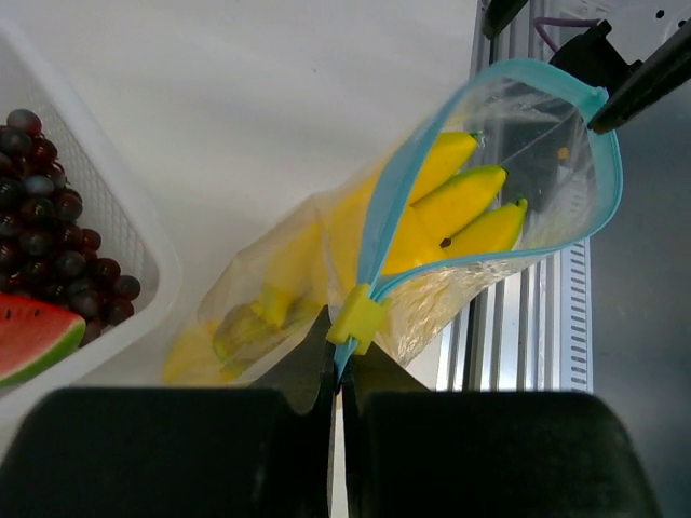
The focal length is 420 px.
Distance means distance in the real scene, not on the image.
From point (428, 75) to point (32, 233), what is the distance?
441 mm

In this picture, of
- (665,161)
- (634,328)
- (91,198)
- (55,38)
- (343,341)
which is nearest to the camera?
(343,341)

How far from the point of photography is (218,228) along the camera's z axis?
1.263 feet

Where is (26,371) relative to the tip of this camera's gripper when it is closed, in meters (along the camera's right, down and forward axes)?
(-0.195, 0.048, 0.107)

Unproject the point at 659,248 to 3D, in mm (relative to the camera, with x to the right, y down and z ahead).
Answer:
(388, -18, 517)

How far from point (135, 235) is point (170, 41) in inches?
10.66

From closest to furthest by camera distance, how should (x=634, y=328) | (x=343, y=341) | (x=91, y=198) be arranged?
1. (x=343, y=341)
2. (x=91, y=198)
3. (x=634, y=328)

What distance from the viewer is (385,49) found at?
50.8 cm

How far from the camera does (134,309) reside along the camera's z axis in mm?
306

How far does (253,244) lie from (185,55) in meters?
0.22

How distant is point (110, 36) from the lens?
0.42 m

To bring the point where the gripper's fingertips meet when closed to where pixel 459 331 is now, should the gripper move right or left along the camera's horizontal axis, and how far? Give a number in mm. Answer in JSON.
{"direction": "right", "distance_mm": 113}

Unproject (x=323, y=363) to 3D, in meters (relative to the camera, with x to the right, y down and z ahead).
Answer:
(-0.005, 0.022, 0.092)

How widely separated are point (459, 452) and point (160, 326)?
14.03 inches

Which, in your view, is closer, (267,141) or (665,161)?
(267,141)

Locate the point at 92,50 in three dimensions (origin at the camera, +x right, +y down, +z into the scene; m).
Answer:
(-0.250, -0.209, 0.408)

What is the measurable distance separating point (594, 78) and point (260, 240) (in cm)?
34.1

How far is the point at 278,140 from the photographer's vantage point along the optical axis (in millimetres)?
430

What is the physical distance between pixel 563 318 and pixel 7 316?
19.08 inches

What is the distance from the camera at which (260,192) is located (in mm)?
407

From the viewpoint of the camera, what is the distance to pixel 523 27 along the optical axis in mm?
587

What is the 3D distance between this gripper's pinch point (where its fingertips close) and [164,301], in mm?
152

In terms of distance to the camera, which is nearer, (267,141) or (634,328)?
(267,141)

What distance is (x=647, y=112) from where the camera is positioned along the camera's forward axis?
0.60 metres

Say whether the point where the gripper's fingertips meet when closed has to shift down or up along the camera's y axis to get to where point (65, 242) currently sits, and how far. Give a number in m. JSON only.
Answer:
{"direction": "up", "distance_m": 0.034}

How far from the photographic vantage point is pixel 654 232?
524mm
